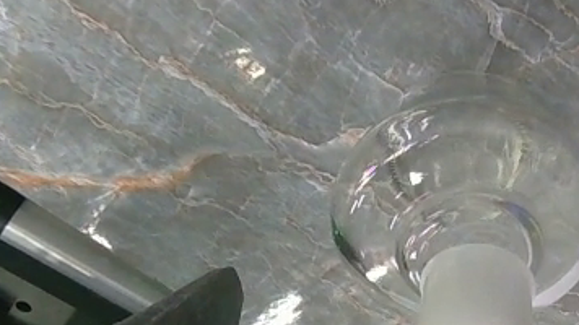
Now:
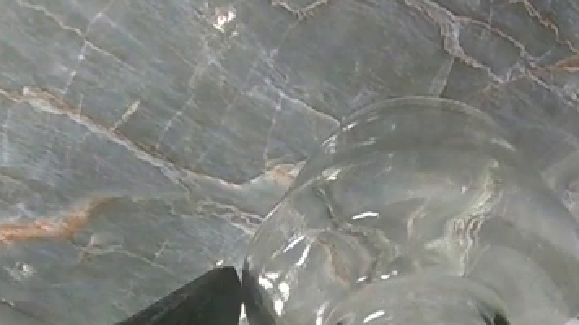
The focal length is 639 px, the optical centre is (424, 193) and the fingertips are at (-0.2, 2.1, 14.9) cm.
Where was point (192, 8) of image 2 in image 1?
out of view
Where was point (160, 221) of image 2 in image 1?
[248, 177]
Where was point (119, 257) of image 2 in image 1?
[210, 209]
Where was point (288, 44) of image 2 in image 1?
[369, 26]
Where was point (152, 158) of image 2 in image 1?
[250, 120]
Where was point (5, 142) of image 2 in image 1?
[137, 102]
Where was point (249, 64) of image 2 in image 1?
[338, 41]
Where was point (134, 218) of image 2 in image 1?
[227, 173]
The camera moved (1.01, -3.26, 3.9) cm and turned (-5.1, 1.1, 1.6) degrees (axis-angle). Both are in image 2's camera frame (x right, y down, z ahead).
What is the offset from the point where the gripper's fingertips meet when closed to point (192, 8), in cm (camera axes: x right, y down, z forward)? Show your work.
Same point in image 1: out of view, so can't triangulate
Depth ≈ 14.4 cm
Right of the camera = (x − centre x) × depth ÷ focal length = (192 − 424) × 14.4 ÷ 639 = -5.2 cm
Down from the camera = (y − centre y) × depth ÷ focal length = (8 − 193) × 14.4 ÷ 639 = -4.2 cm
Offset = (right, down, depth) − fingertips = (-5.2, -4.2, 14.4) − (-0.2, 2.1, 14.9) = (-5.0, -6.3, -0.5) cm
Would the fingertips close on that exact spot? no
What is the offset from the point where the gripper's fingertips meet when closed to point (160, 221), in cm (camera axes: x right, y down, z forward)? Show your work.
Same point in image 1: (248, 177)
Lens distortion: small
Corrected for the turn = (248, 177) rotated by (5.1, -1.1, -1.6) degrees = (232, 125)
Disparity in y = 125 − 221 = -96 px
Pixels from centre = 125 − 193 = -68 px
Depth = (focal length × move down − pixels from centre × move ahead) ÷ disparity = (639 × (-3.26) − (-68) × 3.9) ÷ (-96) = (-2083.14 − (-265.2)) ÷ (-96) = -1817.94 ÷ (-96) = 18.9 cm
Right of the camera = (x − centre x) × depth ÷ focal length = (160 − 424) × 18.9 ÷ 639 = -7.8 cm
Down from the camera = (y − centre y) × depth ÷ focal length = (221 − 193) × 18.9 ÷ 639 = 0.8 cm
Offset = (right, down, depth) − fingertips = (-7.8, 0.8, 18.9) − (-0.2, 2.1, 14.9) = (-7.6, -1.3, 4.0) cm
Would the fingertips close on that exact spot? no
